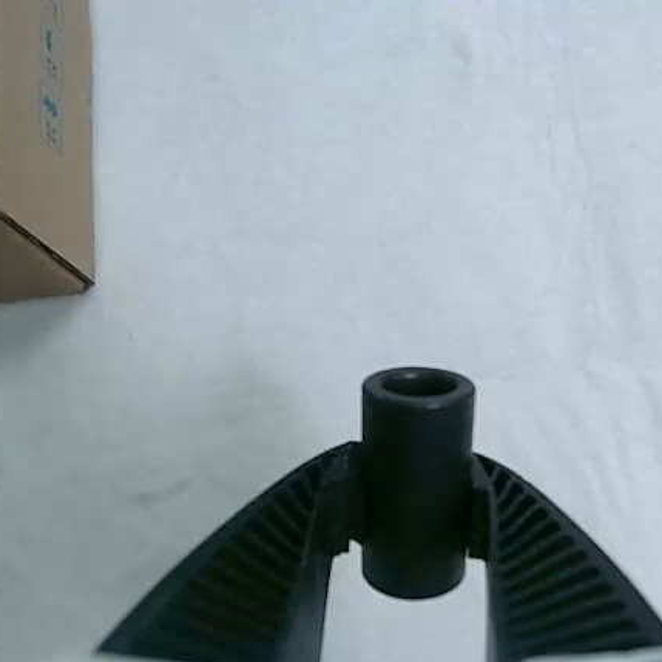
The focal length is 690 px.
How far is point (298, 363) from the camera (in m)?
0.206
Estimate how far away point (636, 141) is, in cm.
22.1
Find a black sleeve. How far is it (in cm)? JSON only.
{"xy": [415, 463], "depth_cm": 12.3}
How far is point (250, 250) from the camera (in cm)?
21.6
